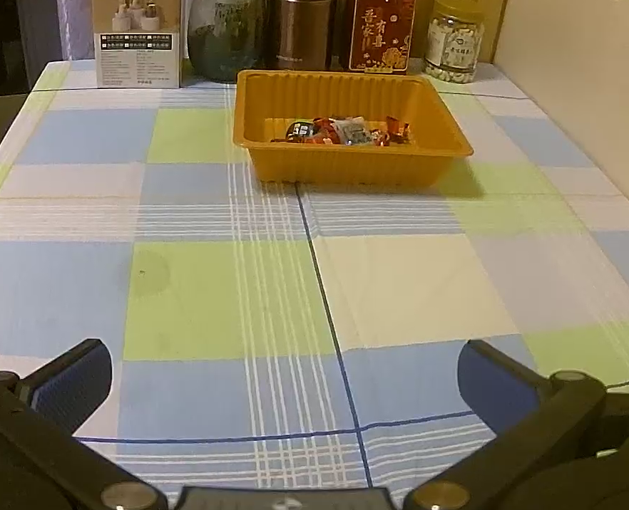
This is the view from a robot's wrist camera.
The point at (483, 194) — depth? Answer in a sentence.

Along the camera's viewing axis, the point at (483, 194) is 0.633 m out.

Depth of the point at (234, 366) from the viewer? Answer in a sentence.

Measured from the camera, the point at (234, 366) is 0.414 m away.

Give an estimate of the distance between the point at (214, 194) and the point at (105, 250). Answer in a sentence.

A string stretched from the point at (214, 194) to the point at (105, 250) would measure 0.143 m.

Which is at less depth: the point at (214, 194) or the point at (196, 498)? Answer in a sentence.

In the comparison between the point at (214, 194) and the point at (196, 498), the closer to the camera is the point at (196, 498).

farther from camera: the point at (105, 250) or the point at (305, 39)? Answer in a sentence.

As for the point at (105, 250) and the point at (305, 39), the farther away is the point at (305, 39).

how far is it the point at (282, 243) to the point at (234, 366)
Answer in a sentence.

Taking depth into account, the point at (282, 243) and the point at (234, 366) are 0.158 m apart.

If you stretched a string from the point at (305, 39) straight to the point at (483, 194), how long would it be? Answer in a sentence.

distance from the point at (305, 39) to the point at (483, 194) is roughly 0.381 m

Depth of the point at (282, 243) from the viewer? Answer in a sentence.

The point at (282, 243) lies at roughly 0.533 m from the camera.

